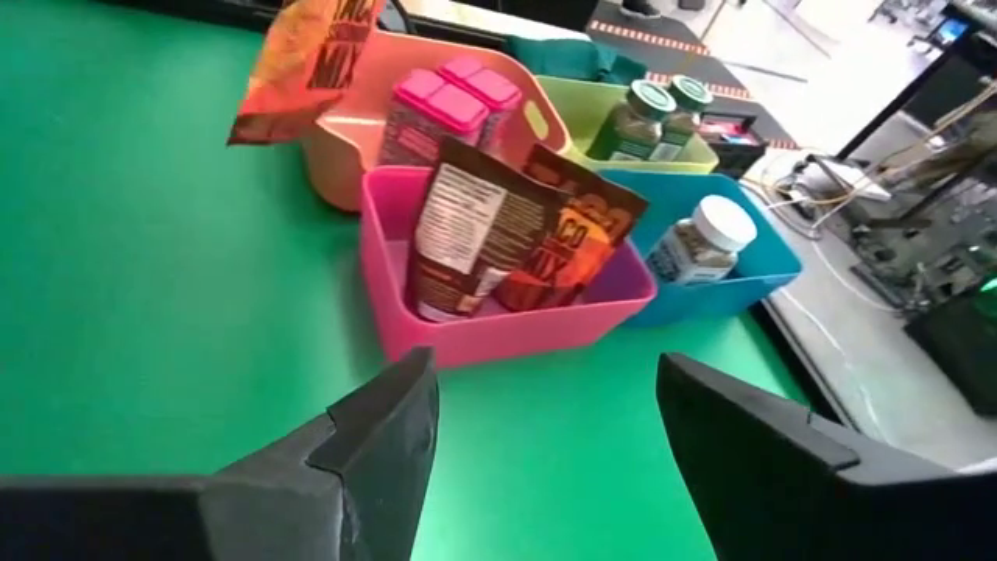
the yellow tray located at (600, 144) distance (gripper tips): 41.9 centimeters
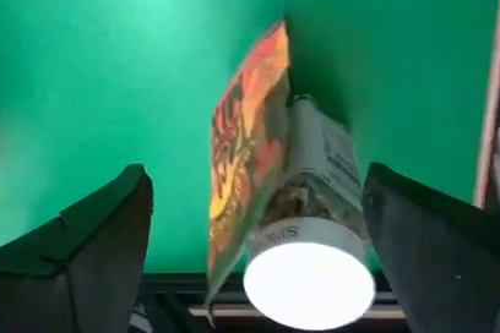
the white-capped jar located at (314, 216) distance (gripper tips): 3.7 centimeters
